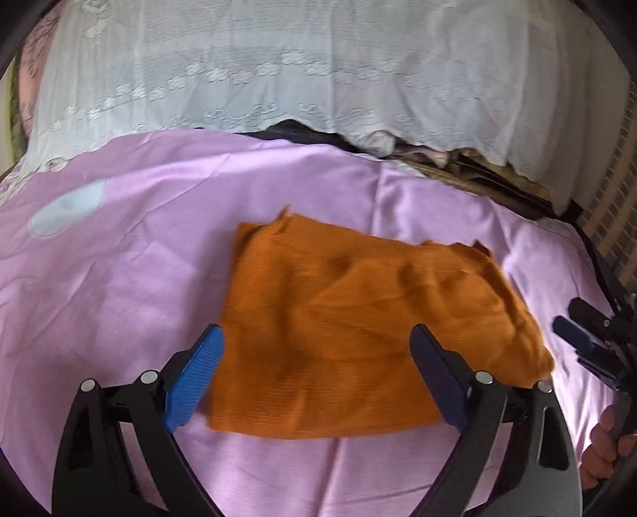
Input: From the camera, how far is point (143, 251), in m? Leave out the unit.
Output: 0.176
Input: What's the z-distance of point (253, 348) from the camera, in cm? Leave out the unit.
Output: 13.9
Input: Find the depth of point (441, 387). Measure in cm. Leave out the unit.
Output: 7.8
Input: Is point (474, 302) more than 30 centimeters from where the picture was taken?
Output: No
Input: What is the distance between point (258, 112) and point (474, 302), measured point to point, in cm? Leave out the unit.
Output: 56.1
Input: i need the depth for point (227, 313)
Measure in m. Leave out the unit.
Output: 0.151
